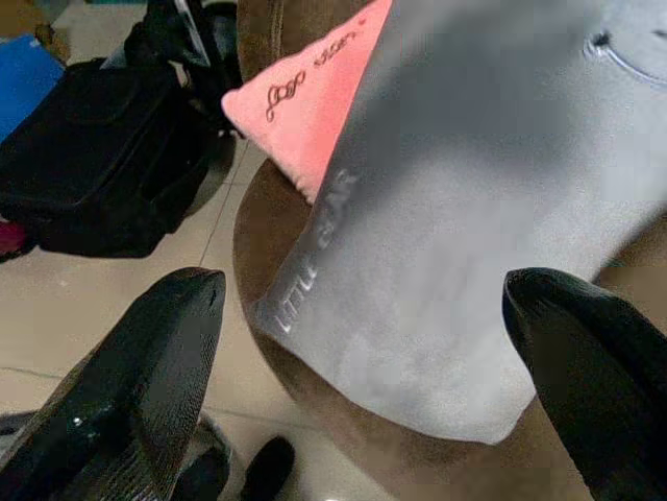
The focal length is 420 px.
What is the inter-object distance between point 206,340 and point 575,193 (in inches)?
8.74

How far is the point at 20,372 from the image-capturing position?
0.862 metres

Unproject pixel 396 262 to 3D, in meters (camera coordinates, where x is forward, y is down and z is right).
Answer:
(0.274, 0.009, 0.041)

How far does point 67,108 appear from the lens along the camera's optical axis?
875 millimetres

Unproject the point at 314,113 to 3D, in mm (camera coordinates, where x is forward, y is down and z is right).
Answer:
(431, -138, -19)

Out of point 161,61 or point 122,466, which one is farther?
point 161,61

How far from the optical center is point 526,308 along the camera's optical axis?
0.305ft

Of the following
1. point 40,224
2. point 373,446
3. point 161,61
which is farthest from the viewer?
point 161,61

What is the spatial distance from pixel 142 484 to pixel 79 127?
3.177 ft

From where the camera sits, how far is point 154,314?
73mm

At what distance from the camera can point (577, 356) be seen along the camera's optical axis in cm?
7.7

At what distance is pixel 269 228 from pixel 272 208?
1.20 inches

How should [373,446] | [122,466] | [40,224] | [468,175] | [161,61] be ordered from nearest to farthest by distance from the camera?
1. [122,466]
2. [468,175]
3. [373,446]
4. [40,224]
5. [161,61]

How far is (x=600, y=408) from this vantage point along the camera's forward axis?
73mm

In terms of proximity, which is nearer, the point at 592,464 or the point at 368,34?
the point at 592,464

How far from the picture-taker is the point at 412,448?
1.185 feet

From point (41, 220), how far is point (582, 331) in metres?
0.974

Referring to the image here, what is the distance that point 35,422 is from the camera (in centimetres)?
6.0

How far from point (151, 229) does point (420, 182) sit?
79.6 centimetres

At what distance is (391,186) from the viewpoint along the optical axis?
0.897 feet

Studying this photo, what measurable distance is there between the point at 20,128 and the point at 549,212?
105.1 centimetres

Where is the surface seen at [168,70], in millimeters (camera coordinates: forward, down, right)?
(920, -389, -359)

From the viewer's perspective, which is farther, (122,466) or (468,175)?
(468,175)
